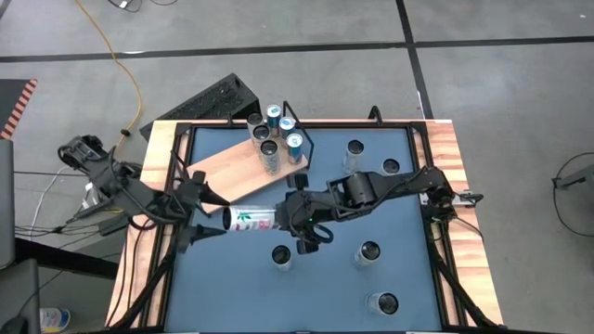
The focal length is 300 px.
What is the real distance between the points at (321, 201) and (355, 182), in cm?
7.7
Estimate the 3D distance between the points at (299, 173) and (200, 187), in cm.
22.8
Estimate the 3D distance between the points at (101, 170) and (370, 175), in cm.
53.9
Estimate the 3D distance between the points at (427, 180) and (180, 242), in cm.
50.8
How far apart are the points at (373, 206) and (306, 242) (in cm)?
18.5
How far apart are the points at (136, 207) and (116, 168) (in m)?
0.123
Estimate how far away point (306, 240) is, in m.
0.647
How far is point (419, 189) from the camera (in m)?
0.601
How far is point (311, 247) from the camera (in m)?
0.652
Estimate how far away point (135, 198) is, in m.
0.527
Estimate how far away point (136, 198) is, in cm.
52.8
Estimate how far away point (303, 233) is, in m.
0.668
